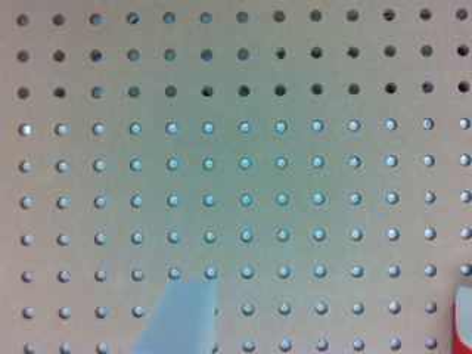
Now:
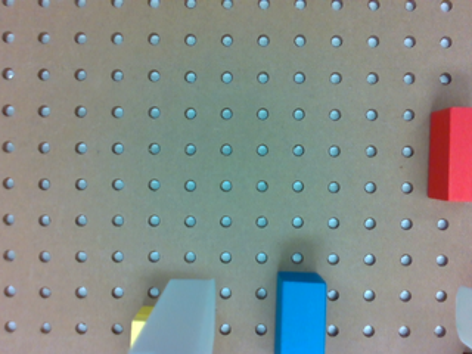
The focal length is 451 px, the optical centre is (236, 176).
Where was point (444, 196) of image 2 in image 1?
out of view
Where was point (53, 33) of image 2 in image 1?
[73, 234]
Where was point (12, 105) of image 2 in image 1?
[33, 307]
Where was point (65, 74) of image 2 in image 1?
[85, 275]
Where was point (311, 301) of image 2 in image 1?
out of view
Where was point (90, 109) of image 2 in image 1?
[111, 310]
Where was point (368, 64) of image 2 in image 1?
[388, 256]
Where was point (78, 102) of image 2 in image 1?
[99, 303]
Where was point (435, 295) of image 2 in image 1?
out of view
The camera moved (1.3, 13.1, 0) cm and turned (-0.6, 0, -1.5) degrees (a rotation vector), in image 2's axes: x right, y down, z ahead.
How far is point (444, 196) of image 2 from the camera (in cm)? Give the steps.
Same point in image 1: out of view, so can't triangulate
Estimated depth ~ 28.8 cm
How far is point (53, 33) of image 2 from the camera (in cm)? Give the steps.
Same point in image 1: (73, 234)
Lens distortion: small
Corrected for the turn = (73, 234) rotated by (0.6, 0, 1.5) degrees = (72, 225)
Shift in y = 225 - 33 = 192 px
Pixels from centre = 225 - 176 = 49 px
Depth = (focal length * move down - pixels from centre * move ahead) / shift = (451 * 13.1 - 49 * 0) / 192 = (5908.1 - 0) / 192 = 5908.1 / 192 = 30.8 cm
